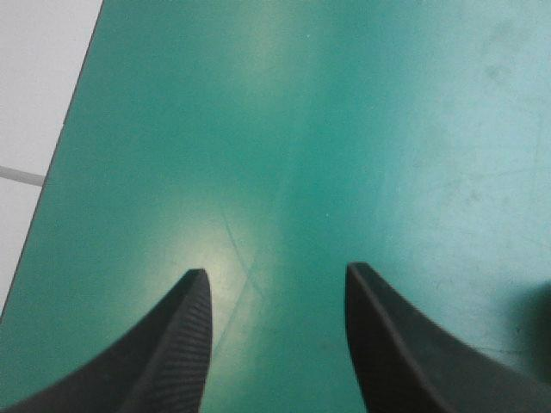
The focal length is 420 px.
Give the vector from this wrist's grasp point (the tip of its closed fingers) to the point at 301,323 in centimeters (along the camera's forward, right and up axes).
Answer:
(15.7, 1.8, -5.9)

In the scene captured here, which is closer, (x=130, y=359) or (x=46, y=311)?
(x=130, y=359)

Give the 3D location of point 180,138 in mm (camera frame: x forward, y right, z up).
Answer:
(322, -69, 35)

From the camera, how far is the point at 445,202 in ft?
0.879

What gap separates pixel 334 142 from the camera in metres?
0.292

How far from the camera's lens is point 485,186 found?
0.866 feet

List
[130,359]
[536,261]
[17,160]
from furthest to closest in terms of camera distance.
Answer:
1. [17,160]
2. [536,261]
3. [130,359]

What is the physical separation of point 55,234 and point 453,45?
1.053 feet

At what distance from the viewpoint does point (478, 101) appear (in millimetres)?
273

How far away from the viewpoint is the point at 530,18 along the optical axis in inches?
10.79

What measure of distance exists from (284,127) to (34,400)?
25.5 cm

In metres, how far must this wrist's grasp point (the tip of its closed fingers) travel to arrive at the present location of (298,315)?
0.168

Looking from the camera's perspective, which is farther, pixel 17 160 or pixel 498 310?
pixel 17 160

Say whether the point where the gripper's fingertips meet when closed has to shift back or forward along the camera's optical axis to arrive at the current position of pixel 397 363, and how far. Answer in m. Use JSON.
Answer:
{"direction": "back", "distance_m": 0.045}

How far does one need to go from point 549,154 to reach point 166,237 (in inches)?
10.08

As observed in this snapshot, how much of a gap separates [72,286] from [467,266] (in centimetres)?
27.7

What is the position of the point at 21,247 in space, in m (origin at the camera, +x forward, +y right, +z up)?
(0.344, -0.200, -0.050)

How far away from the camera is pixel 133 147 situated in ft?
1.087

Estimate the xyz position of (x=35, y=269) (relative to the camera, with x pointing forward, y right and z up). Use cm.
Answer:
(33.4, -18.3, -6.6)

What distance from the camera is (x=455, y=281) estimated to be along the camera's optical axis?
25.9cm

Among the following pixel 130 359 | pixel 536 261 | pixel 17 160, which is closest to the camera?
pixel 130 359

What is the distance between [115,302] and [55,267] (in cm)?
6.0

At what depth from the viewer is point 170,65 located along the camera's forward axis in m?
0.335

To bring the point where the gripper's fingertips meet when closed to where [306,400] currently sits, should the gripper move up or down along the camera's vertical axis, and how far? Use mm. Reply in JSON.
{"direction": "down", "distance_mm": 103}

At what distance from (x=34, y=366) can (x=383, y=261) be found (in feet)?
0.877

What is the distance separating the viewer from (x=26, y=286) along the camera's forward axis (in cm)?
33.4

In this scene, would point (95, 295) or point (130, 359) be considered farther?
point (95, 295)
